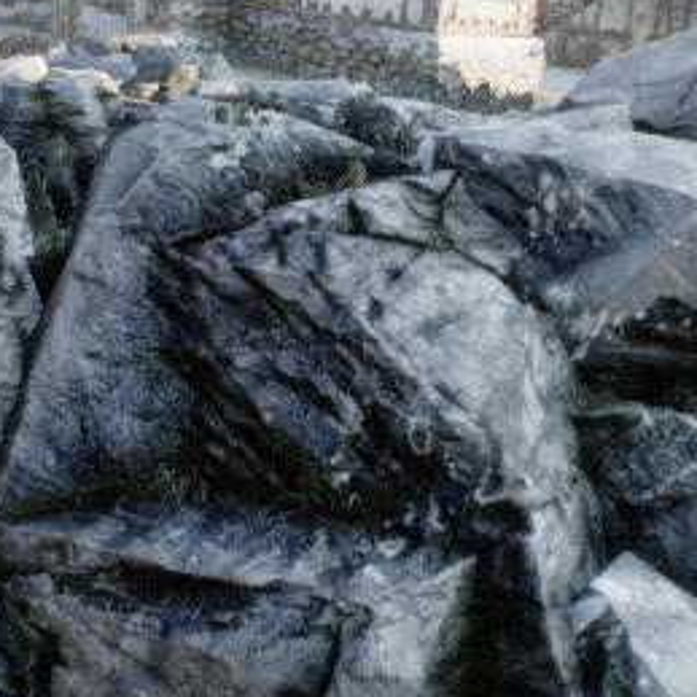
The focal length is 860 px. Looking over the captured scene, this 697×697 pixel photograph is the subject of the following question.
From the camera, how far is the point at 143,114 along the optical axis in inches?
388

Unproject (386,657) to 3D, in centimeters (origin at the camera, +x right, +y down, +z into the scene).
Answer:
(29, 239, 752)

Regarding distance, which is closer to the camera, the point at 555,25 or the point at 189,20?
the point at 189,20

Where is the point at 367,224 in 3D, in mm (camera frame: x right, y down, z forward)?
(181, -1247, 8311)

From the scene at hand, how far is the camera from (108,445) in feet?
27.9

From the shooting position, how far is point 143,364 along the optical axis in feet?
28.1

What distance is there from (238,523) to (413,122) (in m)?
4.39

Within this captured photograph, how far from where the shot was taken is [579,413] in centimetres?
879

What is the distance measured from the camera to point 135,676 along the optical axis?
26.3 ft

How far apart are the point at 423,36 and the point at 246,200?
5.88 m

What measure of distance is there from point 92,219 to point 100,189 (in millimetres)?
335

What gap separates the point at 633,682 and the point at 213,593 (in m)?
3.59

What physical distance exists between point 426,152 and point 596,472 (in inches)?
141

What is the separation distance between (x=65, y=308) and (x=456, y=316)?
147 inches

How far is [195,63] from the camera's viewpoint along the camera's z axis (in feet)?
34.8

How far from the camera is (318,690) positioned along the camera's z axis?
297 inches

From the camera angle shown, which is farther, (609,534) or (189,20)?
(189,20)

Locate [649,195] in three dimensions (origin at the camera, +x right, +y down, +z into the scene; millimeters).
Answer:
(2932, -1534, 8305)

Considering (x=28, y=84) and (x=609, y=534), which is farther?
(x=28, y=84)

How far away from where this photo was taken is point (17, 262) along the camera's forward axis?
879cm

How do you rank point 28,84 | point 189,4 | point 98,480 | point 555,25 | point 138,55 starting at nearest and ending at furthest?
1. point 98,480
2. point 28,84
3. point 138,55
4. point 189,4
5. point 555,25

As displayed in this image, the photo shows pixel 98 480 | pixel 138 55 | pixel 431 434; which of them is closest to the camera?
pixel 431 434

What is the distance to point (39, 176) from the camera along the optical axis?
9.36 metres
